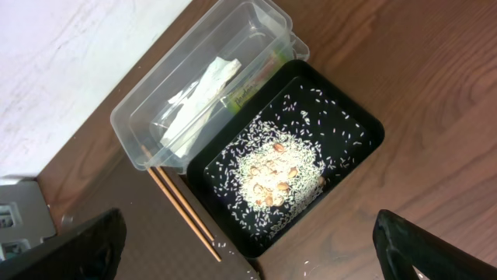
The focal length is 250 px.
the black tray @ (349, 127) lateral displacement	15.6 centimeters to the right.
the chopstick @ (185, 215) lateral side	Left.
the chopstick @ (185, 215) distance along gripper axis	28.0 centimeters.
